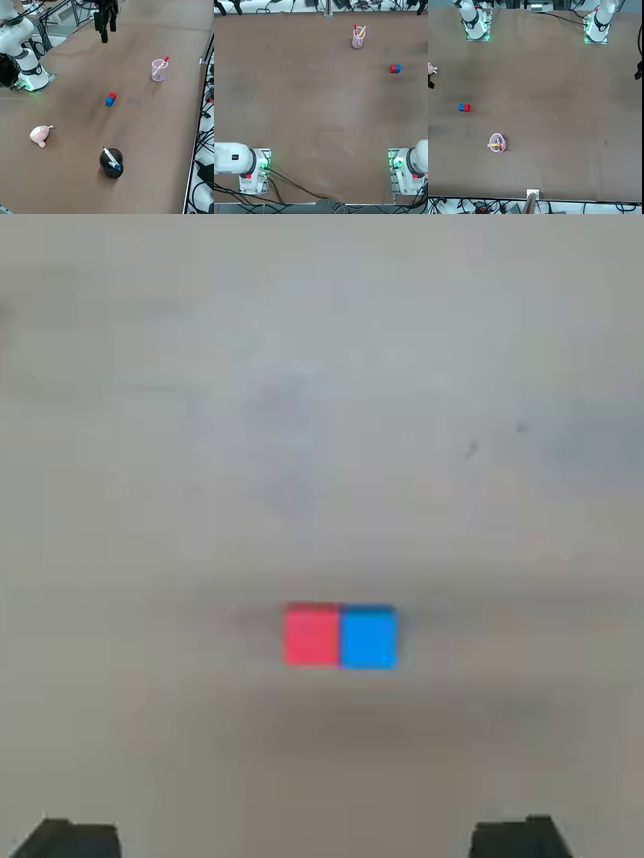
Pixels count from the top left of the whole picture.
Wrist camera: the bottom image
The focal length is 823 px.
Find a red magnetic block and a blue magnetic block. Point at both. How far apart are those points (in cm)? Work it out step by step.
Red magnetic block: at (314, 639), depth ≈ 52.2 cm
Blue magnetic block: at (372, 639), depth ≈ 52.2 cm
Offset across the image ≈ 3.6 cm
Depth offset = 52.2 - 52.2 = 0.0 cm
Distance = √(offset across the image² + depth offset²) = √(3.6² + 0.0²) = 3.6 cm
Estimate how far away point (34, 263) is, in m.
0.519
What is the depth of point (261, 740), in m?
0.566
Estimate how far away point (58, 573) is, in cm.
55.0
